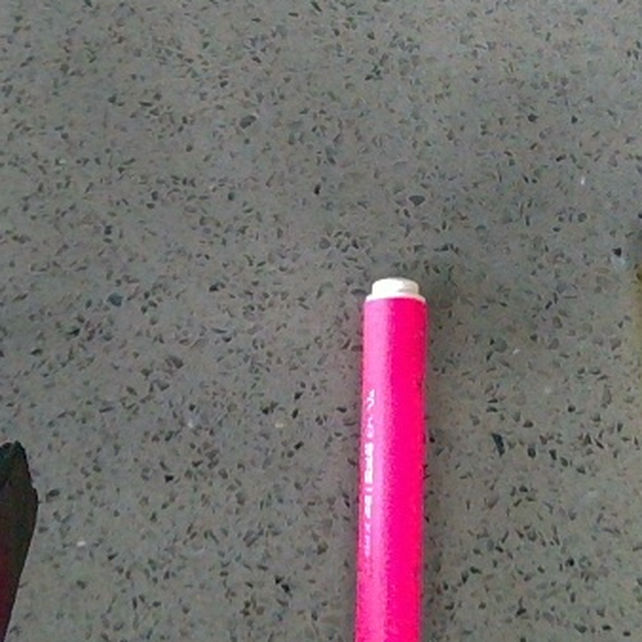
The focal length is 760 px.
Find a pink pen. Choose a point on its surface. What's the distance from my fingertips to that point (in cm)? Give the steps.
Where the fingertips would meet: pixel (326, 469), depth ≈ 10.0 cm
Pink pen: pixel (390, 447), depth ≈ 17.7 cm
Forward = object depth - fingertip depth = 17.7 - 10.0 = 7.7 cm
Right of the fingertips ≈ 2.1 cm
Down from the fingertips ≈ 1.2 cm
Total distance = sqrt(forward^2 + right^2 + down^2) = sqrt(7.7^2 + 2.1^2 + 1.2^2) = 8.1 cm
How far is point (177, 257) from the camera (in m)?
0.205
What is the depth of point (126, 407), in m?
0.200
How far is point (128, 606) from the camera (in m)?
0.191
